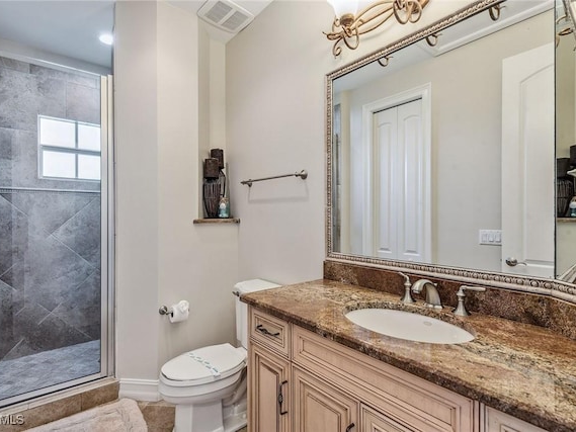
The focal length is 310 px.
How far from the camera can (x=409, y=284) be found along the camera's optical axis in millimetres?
1222

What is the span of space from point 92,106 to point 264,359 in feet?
6.99

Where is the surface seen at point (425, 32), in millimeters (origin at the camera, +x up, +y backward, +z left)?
(747, -1268, -560)

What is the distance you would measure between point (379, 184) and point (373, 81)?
493 millimetres

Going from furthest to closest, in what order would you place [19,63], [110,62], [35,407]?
[110,62] → [19,63] → [35,407]

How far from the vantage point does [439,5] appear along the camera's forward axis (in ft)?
4.03

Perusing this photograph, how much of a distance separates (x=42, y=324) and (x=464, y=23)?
3169 millimetres

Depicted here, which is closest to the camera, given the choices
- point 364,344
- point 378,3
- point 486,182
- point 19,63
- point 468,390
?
point 468,390

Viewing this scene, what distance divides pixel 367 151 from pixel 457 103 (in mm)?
419

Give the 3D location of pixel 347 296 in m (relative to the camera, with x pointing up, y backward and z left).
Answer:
(-0.34, -1.30, -0.25)

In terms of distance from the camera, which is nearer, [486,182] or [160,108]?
[486,182]

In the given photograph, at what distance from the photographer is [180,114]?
6.76 ft

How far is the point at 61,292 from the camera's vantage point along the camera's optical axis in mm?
2311

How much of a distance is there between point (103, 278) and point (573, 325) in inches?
94.2

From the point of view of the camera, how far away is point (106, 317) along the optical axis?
2068mm

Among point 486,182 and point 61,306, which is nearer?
point 486,182

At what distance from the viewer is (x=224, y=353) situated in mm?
1815

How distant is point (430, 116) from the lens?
4.17 feet

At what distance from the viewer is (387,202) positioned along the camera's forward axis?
1432 mm

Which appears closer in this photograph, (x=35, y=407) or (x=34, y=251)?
(x=35, y=407)

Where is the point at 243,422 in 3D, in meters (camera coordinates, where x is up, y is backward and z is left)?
(-1.22, -1.81, 0.27)

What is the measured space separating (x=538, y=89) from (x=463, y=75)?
25 cm

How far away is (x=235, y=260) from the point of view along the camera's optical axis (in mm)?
2326
